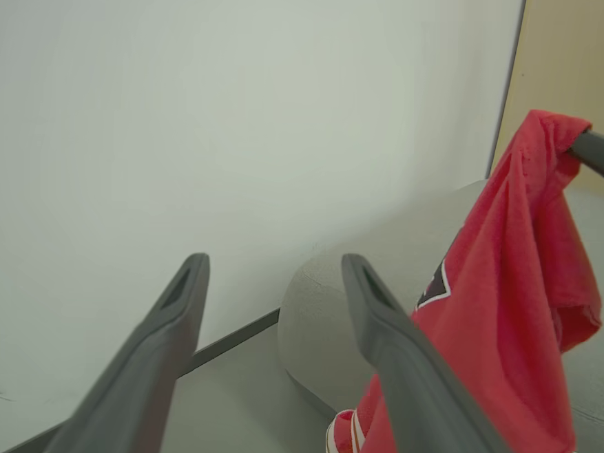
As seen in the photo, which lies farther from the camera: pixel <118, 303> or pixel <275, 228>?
pixel <275, 228>
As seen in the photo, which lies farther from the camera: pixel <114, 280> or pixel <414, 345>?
pixel <114, 280>
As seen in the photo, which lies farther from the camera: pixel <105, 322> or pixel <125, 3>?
pixel <105, 322>
